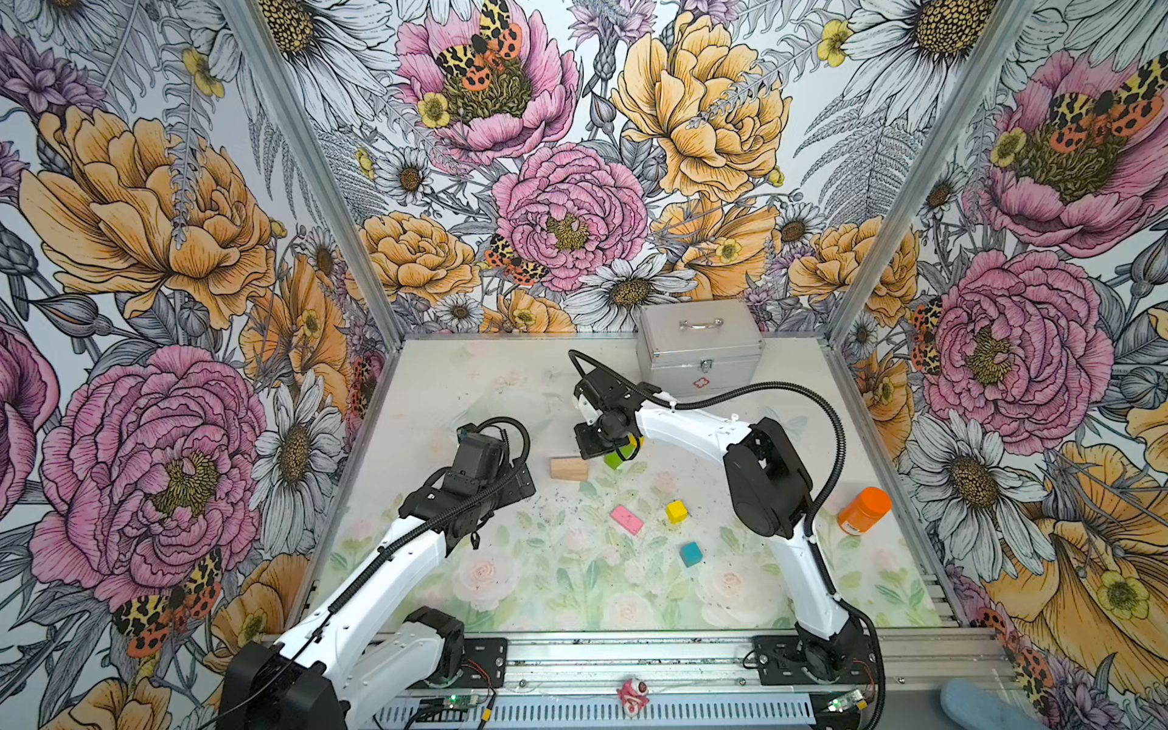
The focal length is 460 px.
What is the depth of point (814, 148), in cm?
91.0
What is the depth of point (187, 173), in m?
0.637
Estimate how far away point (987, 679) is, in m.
0.746
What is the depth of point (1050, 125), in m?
0.684
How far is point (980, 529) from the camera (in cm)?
81.4
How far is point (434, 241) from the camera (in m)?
1.058
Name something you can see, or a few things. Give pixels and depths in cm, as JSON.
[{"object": "natural wood block", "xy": [559, 468], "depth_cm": 94.9}, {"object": "pink rectangular block", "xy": [632, 524], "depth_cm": 90.6}, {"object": "orange cup", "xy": [864, 511], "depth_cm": 83.1}, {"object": "teal cube", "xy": [691, 553], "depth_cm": 86.8}, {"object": "aluminium base rail", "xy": [991, 653], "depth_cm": 77.9}]
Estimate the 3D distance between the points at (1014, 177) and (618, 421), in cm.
74.8
